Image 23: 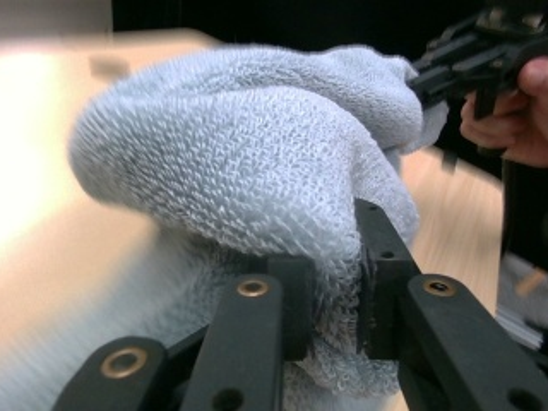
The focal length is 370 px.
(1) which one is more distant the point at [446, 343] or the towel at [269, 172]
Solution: The towel at [269, 172].
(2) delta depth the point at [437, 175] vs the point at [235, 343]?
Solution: Approx. 0.449m.
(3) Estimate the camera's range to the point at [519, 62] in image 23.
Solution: Approx. 0.242m.
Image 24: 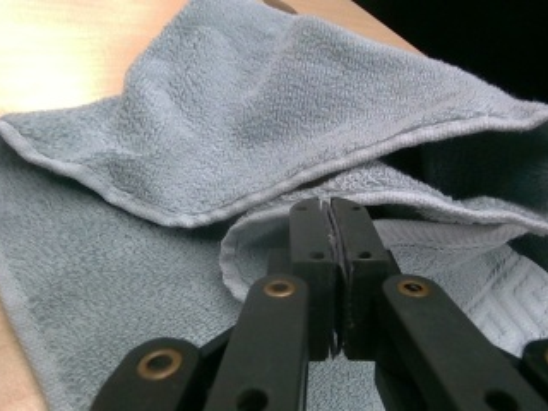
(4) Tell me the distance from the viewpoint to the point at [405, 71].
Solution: Approx. 0.174m.
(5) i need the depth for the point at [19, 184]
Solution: Approx. 0.153m.
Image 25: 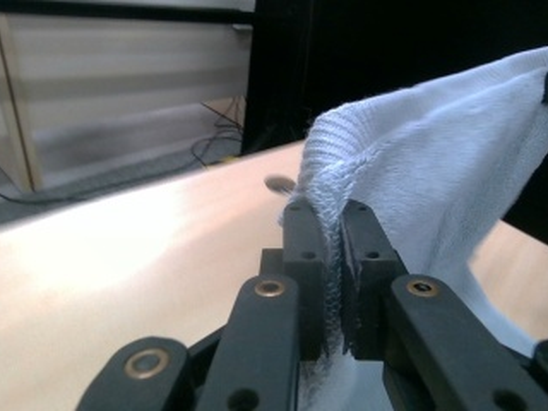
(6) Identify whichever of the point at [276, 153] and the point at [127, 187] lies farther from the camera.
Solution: The point at [127, 187].
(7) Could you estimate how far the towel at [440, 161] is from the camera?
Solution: Approx. 0.175m.
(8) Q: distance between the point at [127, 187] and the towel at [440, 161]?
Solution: Approx. 1.565m.
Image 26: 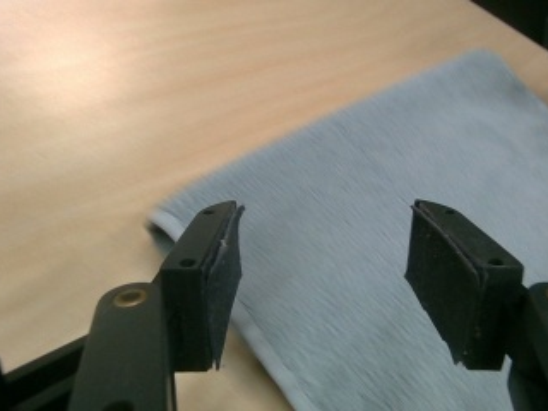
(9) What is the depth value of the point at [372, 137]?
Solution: Approx. 0.249m.
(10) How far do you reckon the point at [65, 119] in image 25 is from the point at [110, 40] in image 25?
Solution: Approx. 0.334m.
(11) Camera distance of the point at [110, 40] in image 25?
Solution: Approx. 1.379m.
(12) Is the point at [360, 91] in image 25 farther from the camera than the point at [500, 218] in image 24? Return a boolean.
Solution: True
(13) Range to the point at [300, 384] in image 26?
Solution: Approx. 0.146m.
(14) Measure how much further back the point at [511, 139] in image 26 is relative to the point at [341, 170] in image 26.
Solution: Approx. 0.077m.
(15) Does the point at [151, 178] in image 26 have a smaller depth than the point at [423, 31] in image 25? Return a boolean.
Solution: True
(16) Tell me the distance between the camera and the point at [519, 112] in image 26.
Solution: Approx. 0.330m.
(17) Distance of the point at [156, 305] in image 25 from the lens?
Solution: Approx. 0.341m.
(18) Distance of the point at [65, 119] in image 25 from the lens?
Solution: Approx. 1.405m.
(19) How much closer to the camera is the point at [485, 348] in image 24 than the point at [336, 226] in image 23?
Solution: 0.034m.
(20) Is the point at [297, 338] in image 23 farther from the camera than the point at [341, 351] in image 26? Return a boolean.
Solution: False
